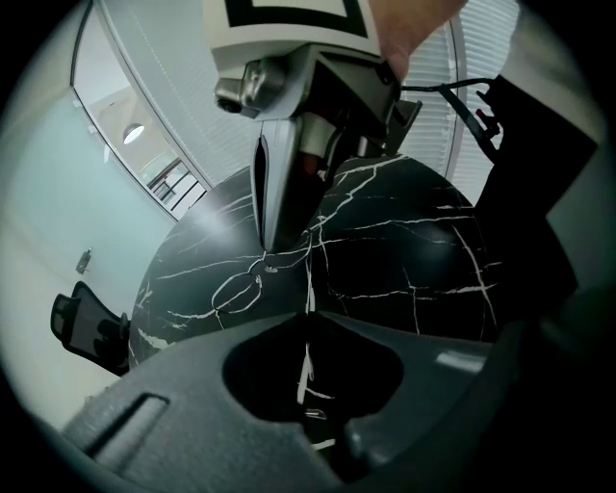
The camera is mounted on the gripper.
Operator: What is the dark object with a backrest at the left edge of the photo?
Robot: It is a black chair.
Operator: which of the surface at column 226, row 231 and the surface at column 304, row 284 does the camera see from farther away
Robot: The surface at column 226, row 231.
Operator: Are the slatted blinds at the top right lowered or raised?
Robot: They are lowered.
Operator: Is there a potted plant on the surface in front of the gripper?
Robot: No, there is not.
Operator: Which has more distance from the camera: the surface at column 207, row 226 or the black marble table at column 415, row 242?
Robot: The surface at column 207, row 226.
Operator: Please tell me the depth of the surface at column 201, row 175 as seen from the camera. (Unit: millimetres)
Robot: Roughly 664 mm.
